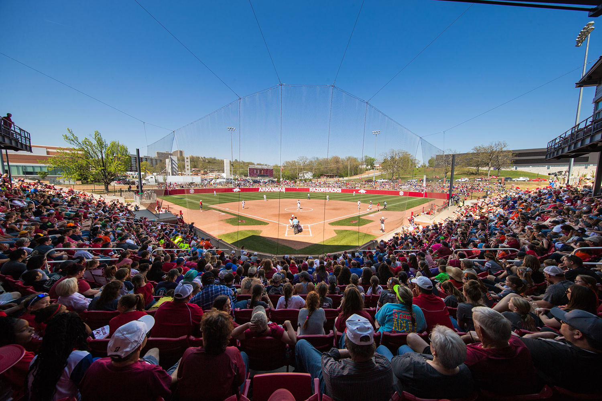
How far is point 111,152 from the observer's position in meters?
47.0

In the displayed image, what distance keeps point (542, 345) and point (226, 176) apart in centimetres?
2071

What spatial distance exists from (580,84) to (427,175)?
12.3 metres

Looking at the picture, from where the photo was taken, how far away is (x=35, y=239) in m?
7.13

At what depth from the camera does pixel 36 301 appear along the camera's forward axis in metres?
3.06

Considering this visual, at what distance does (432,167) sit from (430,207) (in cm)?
619

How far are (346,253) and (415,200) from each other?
1931 centimetres

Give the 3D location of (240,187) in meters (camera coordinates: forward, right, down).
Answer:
(20.00, -5.39, -1.19)

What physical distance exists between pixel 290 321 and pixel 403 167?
920 inches

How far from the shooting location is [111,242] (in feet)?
32.0

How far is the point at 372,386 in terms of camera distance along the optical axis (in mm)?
1851

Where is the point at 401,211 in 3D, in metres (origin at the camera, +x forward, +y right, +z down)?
(24.70, 11.05, 1.16)

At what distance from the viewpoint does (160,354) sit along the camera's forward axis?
2830 millimetres

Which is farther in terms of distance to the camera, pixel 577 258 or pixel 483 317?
pixel 577 258

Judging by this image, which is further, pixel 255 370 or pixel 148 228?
pixel 148 228

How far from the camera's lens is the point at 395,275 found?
22.5ft

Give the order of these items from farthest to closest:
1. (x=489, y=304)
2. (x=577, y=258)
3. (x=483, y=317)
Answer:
(x=577, y=258)
(x=489, y=304)
(x=483, y=317)

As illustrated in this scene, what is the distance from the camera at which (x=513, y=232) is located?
34.8 feet

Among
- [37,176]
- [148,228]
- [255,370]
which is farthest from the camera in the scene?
[37,176]

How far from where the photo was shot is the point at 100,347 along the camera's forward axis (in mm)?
2777

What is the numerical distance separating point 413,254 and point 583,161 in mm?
87258

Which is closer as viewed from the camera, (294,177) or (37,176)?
(294,177)

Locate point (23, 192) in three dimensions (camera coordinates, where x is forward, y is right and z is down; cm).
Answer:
(1708, -2098, -62)
